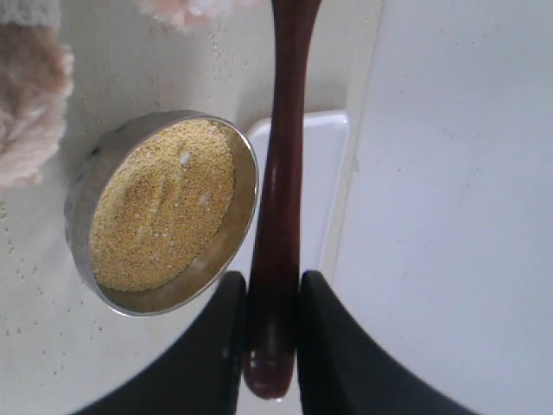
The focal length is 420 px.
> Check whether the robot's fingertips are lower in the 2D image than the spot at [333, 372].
no
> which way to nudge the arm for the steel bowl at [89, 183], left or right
left
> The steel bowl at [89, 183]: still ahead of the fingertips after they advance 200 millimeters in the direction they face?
no
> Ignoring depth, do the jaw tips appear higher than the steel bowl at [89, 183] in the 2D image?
no
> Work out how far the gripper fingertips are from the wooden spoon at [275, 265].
around 18 millimeters
